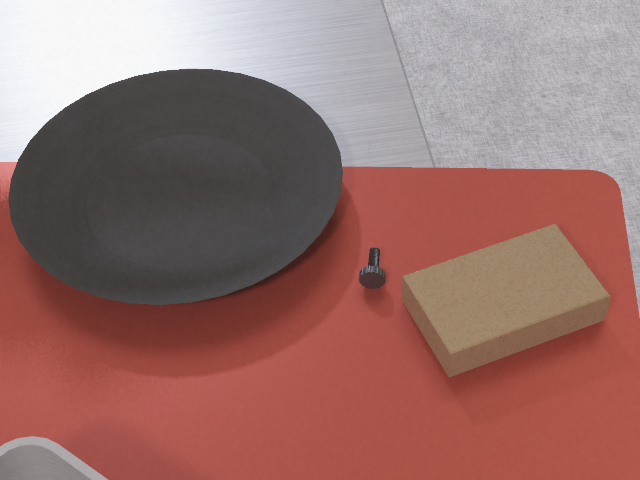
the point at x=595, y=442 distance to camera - 0.61 m.
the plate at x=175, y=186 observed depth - 0.73 m.
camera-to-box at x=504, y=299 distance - 0.64 m.
